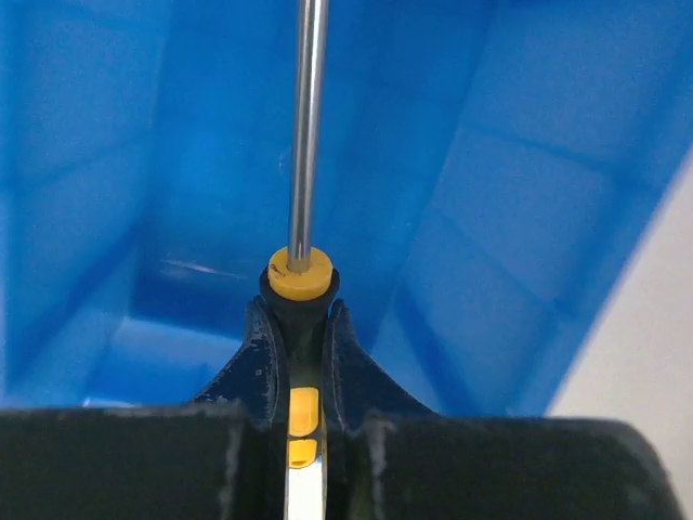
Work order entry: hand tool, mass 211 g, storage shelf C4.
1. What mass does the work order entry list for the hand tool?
211 g
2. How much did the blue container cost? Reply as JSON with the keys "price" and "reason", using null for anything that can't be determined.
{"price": null, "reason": "The photo doesn't show what the container cost."}
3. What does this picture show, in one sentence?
It shows a gripper holding a black and yellow handled tool with a metal shaft over a blue bin.
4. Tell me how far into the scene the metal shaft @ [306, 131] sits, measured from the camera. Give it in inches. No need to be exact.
Its depth is about 4 inches.
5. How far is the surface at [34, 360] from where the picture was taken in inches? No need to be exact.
About 5 inches from the camera.
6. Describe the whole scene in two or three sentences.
A dark gripper holds a tool with a black and yellow handle and a straight metal shaft. Behind it is a blue plastic bin that looks empty where its inside can be seen. A pale surface shows beyond the bin on the right.
